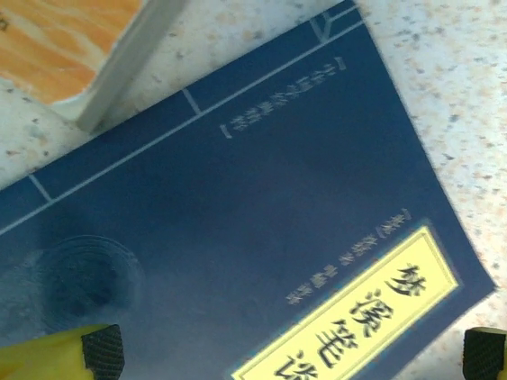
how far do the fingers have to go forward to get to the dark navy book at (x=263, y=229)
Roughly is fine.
4 cm
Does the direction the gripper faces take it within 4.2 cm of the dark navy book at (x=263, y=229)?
yes
